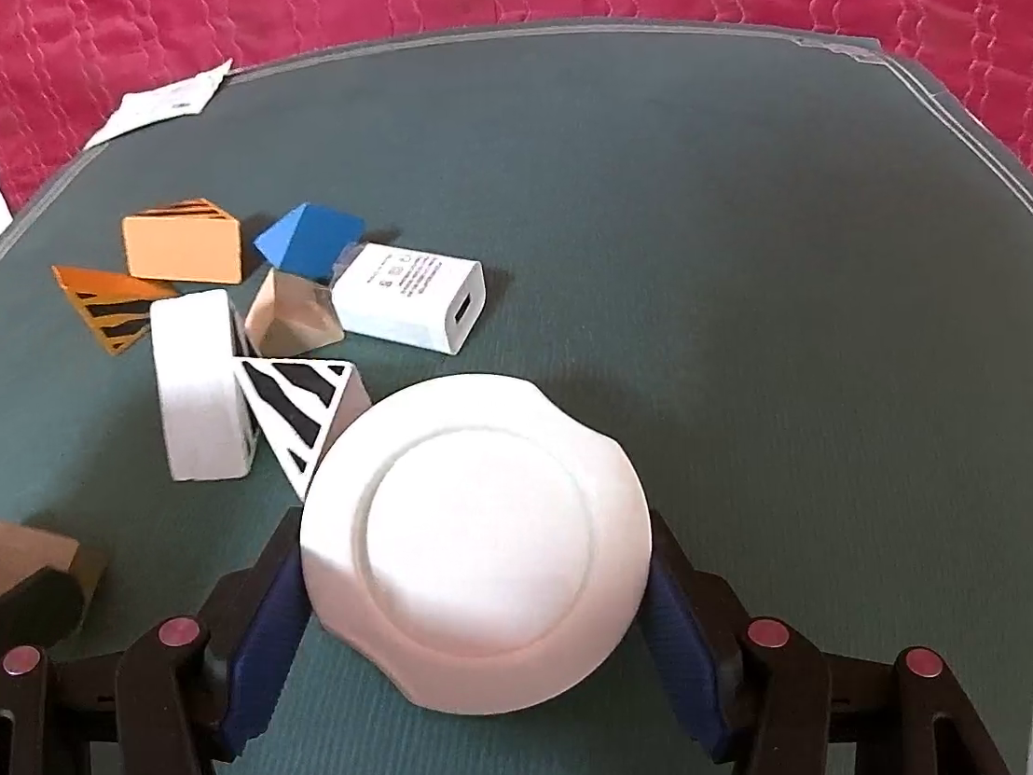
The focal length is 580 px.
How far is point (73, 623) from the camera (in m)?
0.121
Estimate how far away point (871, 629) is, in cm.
10.8
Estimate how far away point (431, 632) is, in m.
0.096
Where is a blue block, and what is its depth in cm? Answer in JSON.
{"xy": [306, 242], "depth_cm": 20.5}
